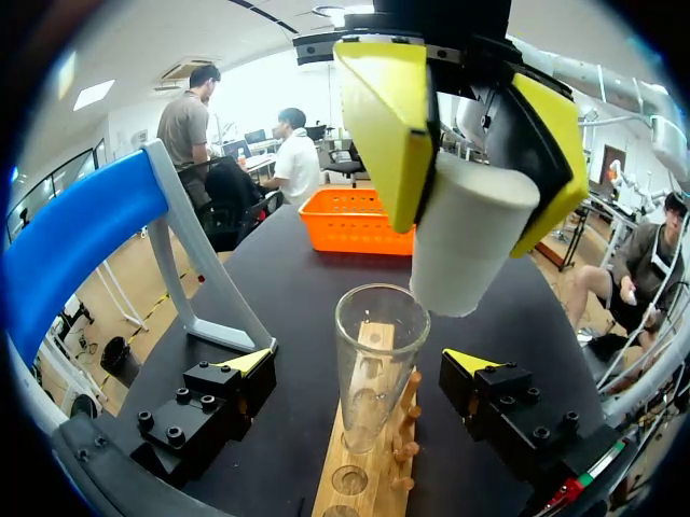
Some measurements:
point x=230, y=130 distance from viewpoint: 248.8cm.
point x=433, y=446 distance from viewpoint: 16.8cm.
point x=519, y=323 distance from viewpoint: 28.5cm.
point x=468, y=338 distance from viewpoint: 27.6cm.
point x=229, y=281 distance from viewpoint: 20.9cm.
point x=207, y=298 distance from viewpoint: 34.8cm.
